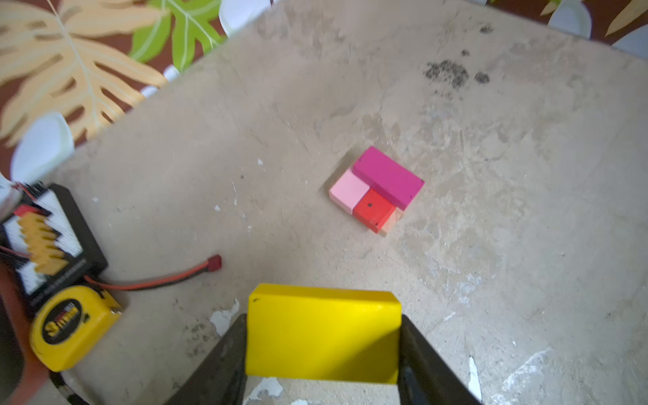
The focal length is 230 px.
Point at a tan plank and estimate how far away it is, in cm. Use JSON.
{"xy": [392, 223], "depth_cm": 21.9}
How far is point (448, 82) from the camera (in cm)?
30.3
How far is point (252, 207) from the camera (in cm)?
25.9
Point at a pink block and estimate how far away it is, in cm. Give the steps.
Position in the image: (348, 191)
Edges: (337, 180), (360, 200)
Size in the image = sqrt((360 - 337)^2 + (200 - 180)^2) = 30 px
Real size: about 2.9 cm
Distance = focal length * real size / size in the image = 230 * 2.9 / 30 = 22.2 cm
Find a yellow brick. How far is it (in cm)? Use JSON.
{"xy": [322, 340], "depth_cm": 8.3}
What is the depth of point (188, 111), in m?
0.332
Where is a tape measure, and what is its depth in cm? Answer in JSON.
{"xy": [70, 326], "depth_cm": 20.2}
